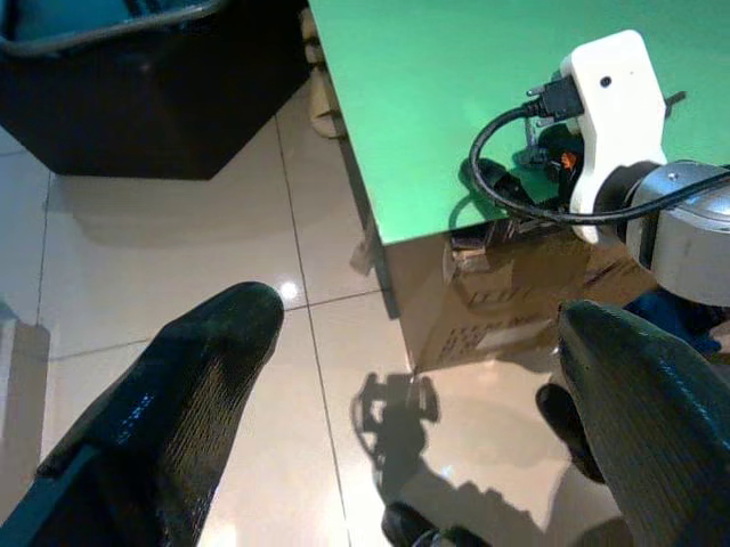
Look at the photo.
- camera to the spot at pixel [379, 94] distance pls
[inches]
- Somewhere near 15.0 inches.
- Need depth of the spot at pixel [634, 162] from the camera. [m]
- Maybe 0.259 metres.
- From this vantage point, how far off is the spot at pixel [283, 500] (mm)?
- The depth is 767 millimetres.
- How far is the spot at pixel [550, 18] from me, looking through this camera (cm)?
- Approximately 41.4 centimetres.
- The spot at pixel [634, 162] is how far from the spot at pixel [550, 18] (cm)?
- 22.8 centimetres
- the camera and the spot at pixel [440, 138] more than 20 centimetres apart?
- Yep
